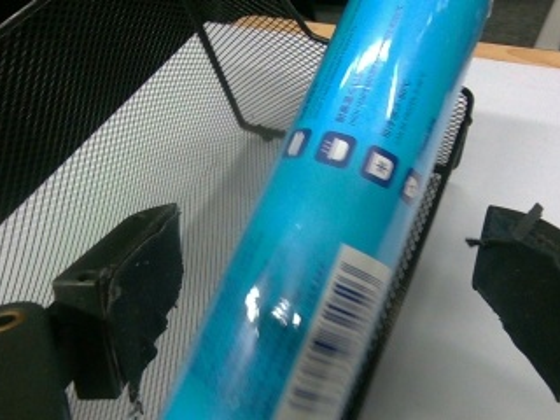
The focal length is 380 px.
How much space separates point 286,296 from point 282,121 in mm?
207

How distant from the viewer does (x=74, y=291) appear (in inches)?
2.44

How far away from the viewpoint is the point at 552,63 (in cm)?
30.3

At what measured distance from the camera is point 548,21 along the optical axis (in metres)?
1.178

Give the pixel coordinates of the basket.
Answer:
(51, 132)

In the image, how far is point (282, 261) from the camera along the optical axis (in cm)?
12.2

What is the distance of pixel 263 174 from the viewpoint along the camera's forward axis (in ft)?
0.946

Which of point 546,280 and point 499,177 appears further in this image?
point 499,177

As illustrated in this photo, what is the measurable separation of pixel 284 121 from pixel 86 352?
0.838 ft

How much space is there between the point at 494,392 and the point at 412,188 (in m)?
0.119

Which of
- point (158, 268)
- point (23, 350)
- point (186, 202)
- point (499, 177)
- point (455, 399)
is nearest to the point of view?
point (23, 350)

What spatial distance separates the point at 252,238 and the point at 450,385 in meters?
0.130

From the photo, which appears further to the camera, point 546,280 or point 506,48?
point 506,48

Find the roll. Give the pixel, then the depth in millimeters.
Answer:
(357, 175), 126 millimeters

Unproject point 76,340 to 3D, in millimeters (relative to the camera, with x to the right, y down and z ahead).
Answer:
(-35, 22, 65)

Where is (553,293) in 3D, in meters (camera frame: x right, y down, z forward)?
(0.050, 0.015, 0.068)

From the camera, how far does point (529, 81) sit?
274 millimetres

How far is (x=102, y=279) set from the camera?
6.3 cm

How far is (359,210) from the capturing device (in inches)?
4.88
